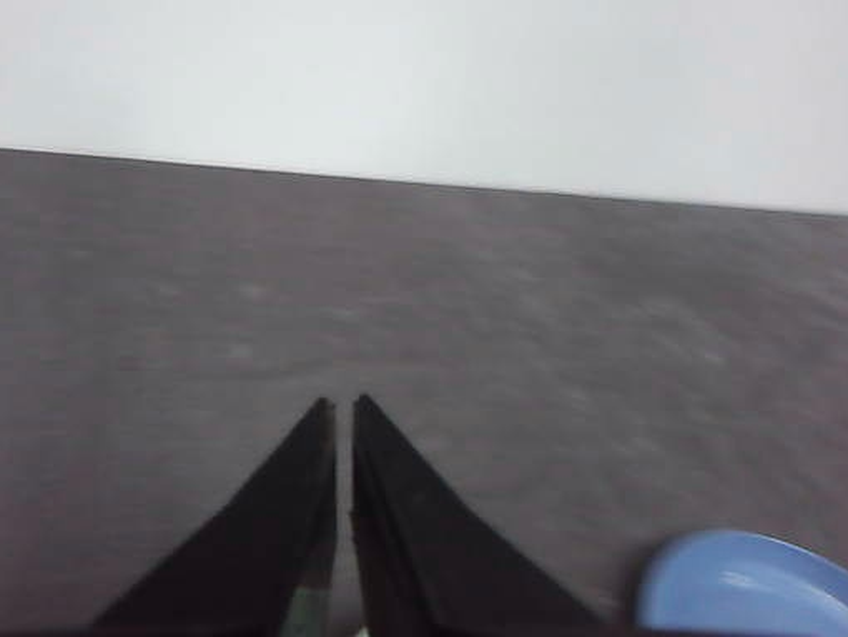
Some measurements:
### What's the move from fingertips to the blue plate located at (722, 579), per gripper axis (centimetres)?
You'd move 22.9 cm to the right, 28.6 cm down and 25.5 cm forward.

